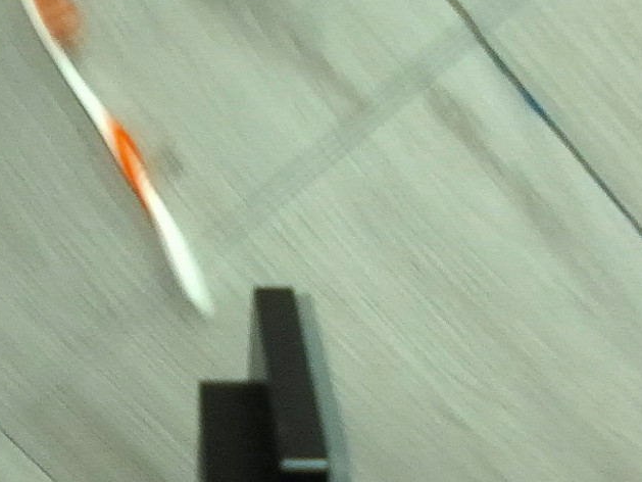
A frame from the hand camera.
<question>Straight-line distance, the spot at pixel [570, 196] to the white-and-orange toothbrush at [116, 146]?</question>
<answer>18.4 cm</answer>
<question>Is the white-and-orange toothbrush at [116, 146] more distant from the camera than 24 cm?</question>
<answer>Yes</answer>
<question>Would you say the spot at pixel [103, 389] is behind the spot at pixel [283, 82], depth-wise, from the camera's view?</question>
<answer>Yes</answer>
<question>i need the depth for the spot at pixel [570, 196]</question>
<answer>44.8 cm</answer>
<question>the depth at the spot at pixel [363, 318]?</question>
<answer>48.7 cm</answer>
